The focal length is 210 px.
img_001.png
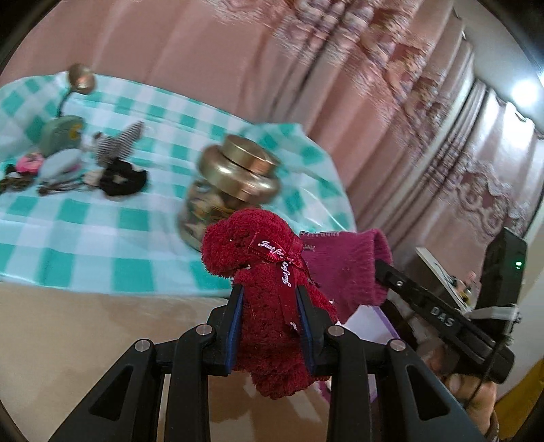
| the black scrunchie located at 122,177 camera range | 12.1 inches |
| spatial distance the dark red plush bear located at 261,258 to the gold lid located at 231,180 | 6.1 inches |
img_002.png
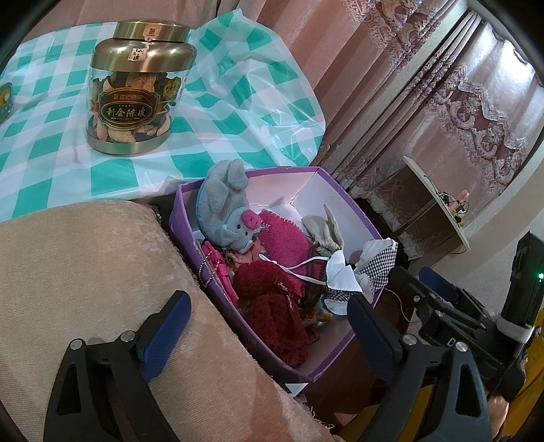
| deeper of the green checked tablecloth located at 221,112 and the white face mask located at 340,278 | the green checked tablecloth |
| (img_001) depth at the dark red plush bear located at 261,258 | 5.1 inches |
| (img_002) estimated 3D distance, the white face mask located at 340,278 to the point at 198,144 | 10.8 inches |
